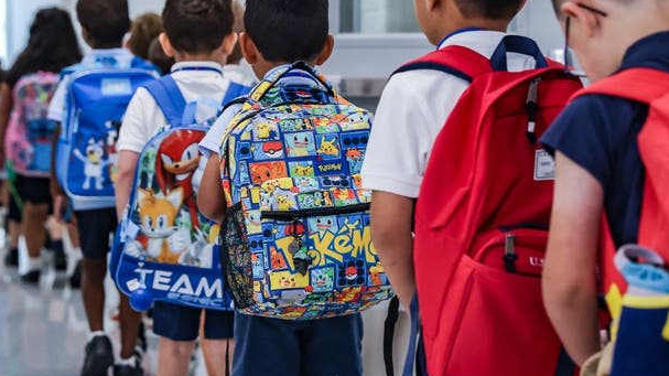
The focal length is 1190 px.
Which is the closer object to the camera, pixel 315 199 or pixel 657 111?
pixel 657 111

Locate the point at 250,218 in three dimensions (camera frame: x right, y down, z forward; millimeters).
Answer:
(-163, 60, 2305)

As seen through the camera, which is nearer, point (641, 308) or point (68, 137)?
point (641, 308)

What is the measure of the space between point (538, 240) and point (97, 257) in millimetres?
2917

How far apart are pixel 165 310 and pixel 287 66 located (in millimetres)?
1176

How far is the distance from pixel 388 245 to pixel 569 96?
14.1 inches

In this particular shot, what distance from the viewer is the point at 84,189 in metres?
4.12

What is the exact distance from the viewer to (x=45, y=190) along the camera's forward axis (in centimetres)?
640

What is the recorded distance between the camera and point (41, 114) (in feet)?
19.4

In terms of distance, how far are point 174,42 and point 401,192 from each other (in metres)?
1.76

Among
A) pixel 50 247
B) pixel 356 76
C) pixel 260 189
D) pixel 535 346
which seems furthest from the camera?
pixel 50 247

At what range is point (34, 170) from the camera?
6118 mm

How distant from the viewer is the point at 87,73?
4.08m

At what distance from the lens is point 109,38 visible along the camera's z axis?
4330 millimetres

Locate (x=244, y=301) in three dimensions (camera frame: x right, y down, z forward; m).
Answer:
(-0.18, 0.23, 2.39)

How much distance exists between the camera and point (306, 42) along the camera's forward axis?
248cm

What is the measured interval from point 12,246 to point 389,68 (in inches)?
148

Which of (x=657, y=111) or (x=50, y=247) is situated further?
(x=50, y=247)

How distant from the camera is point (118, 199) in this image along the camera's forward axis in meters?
3.39

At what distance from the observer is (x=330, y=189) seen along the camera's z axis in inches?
91.6

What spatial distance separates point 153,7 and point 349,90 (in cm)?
421

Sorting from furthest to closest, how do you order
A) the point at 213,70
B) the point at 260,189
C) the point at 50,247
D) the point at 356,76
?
1. the point at 50,247
2. the point at 356,76
3. the point at 213,70
4. the point at 260,189

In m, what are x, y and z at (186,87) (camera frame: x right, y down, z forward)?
(-0.41, -0.28, 3.32)
